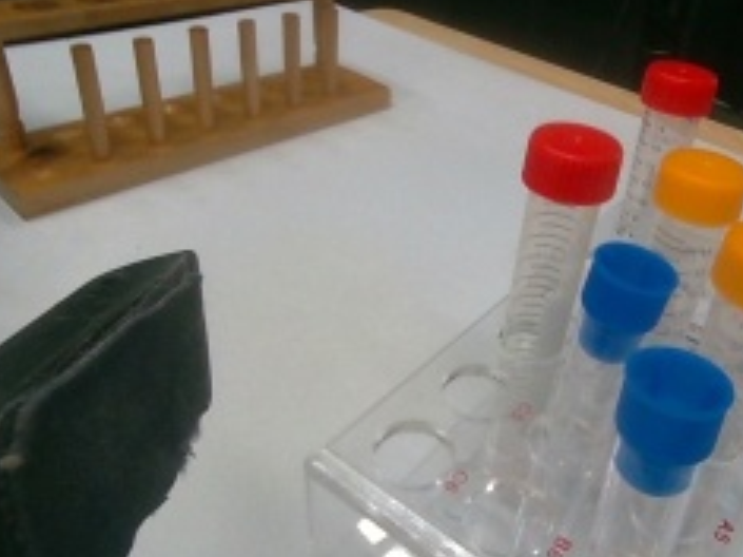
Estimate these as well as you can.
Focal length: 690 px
Operator: For the wooden tube rack at (58, 166), the stationary target, which direction must the blue cap at (678, 390) be moved horizontally in the image?
Robot: left
Operator: If someone slid the wooden tube rack at (58, 166) over to the blue cap at (678, 390), would it travel up or down in the frame?
Robot: down
Operator: Would a 2.6 cm gap between the fingers be too small for the blue cap at (678, 390)?
Robot: No
Operator: To end up at the wooden tube rack at (58, 166), does the blue cap at (678, 390) have to move farther from the camera or closer to it?
Robot: farther
